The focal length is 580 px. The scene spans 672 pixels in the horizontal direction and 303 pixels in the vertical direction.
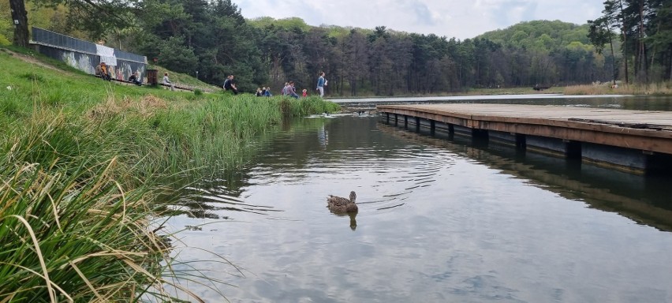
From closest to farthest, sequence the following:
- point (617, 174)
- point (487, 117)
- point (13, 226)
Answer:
point (13, 226)
point (617, 174)
point (487, 117)

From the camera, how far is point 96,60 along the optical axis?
114 feet

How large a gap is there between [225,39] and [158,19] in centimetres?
3571

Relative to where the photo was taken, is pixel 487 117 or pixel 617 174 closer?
pixel 617 174

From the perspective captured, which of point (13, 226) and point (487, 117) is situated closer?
point (13, 226)

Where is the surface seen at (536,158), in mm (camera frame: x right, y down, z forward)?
(4290, 143, 12336)

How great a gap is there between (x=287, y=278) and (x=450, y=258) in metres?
1.59

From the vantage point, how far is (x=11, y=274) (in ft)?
8.48

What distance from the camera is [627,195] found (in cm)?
827

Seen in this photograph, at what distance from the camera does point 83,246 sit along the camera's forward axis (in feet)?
9.37

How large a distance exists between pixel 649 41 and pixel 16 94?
182 feet

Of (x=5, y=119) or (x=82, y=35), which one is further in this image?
(x=82, y=35)

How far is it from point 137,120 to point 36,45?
2447 cm

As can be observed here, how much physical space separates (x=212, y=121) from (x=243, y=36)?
5492 cm

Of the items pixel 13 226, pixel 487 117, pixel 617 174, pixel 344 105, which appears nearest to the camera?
pixel 13 226

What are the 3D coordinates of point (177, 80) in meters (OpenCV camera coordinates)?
(-12.13, -5.42, 44.28)

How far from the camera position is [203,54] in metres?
59.7

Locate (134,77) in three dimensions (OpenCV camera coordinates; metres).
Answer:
(-10.77, -3.94, 30.86)

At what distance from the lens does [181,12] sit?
43.2m

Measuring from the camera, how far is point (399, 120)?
90.4 ft

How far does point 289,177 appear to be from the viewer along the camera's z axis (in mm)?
10266

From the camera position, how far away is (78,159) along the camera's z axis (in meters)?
5.62

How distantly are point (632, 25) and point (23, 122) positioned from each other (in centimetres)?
6497
